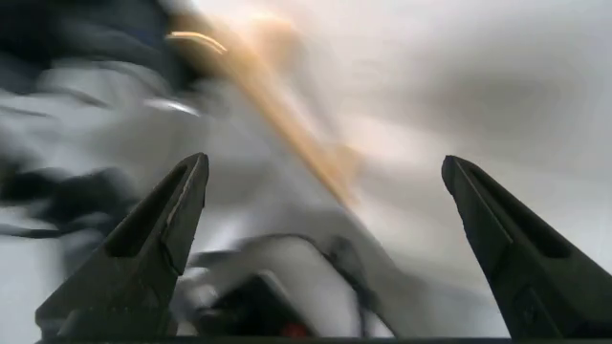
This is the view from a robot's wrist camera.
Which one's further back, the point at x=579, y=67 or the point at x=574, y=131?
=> point at x=574, y=131
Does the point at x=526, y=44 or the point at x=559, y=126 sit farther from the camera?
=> point at x=559, y=126
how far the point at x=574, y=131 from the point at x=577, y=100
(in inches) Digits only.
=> 1.2
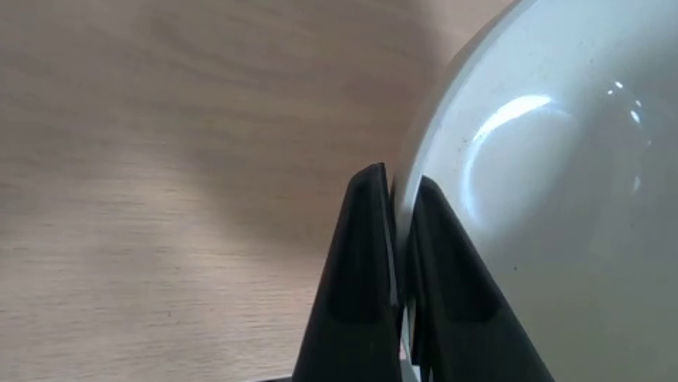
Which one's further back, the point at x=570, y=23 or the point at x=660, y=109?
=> point at x=660, y=109
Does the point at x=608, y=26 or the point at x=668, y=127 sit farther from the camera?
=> point at x=668, y=127
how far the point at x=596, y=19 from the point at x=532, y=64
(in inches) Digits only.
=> 0.8
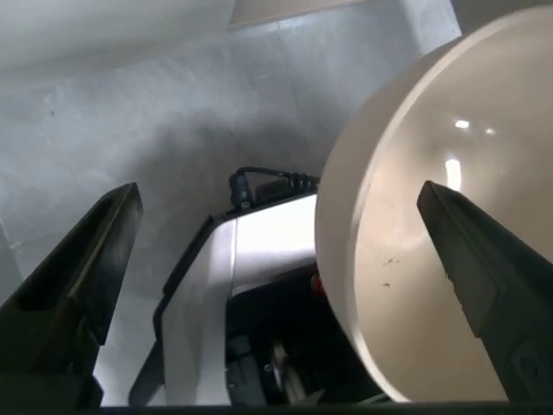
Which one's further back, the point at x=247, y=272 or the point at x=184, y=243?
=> point at x=184, y=243
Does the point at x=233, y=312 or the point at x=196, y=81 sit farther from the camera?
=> point at x=196, y=81
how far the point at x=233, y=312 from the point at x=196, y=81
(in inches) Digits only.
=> 15.5
